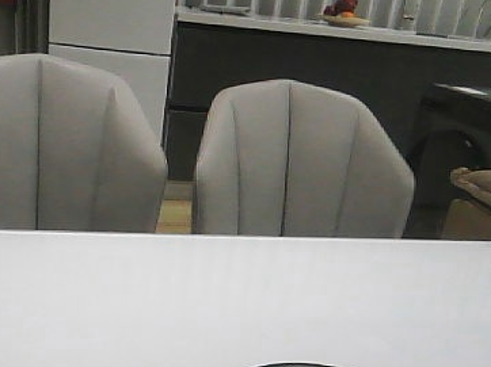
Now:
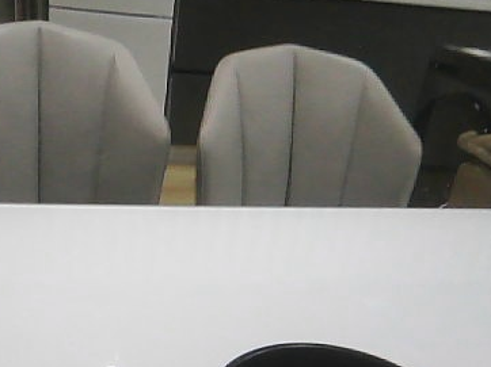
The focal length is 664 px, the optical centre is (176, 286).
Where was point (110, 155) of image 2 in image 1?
[107, 185]
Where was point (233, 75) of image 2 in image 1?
[230, 108]
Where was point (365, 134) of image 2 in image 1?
[359, 168]
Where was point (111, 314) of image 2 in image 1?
[107, 338]
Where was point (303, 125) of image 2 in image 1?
[297, 158]
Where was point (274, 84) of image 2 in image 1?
[269, 118]
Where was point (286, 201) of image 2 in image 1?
[281, 233]
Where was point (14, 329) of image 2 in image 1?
[9, 352]
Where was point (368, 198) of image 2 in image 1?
[362, 230]
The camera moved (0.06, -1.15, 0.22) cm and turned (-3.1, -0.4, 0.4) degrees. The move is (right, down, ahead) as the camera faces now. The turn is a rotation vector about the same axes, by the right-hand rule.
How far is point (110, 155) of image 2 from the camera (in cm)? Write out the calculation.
In image 1: (107, 185)
Lens distortion: small
Corrected for the turn = (107, 185) rotated by (3.1, 0.4, -0.4) degrees = (110, 148)
Disparity in y = 148 - 155 = -7 px, too small to triangulate
Estimated depth: about 125.9 cm
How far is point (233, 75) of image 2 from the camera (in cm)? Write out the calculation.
In image 1: (230, 108)
Lens distortion: small
Corrected for the turn = (230, 108) rotated by (3.1, 0.4, -0.4) degrees = (234, 68)
Disparity in y = 68 - 75 = -7 px, too small to triangulate
Estimated depth: about 128.5 cm
